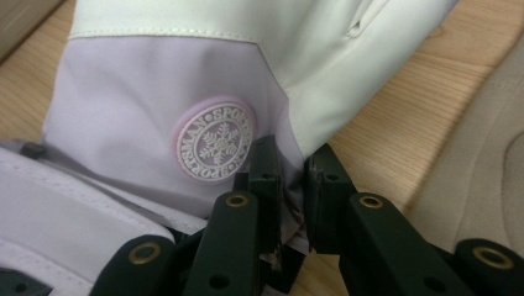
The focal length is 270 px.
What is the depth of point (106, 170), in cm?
8.0
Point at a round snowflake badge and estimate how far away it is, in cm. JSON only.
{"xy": [214, 142], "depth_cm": 8.1}
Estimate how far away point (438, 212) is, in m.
0.113
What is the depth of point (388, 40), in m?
0.077
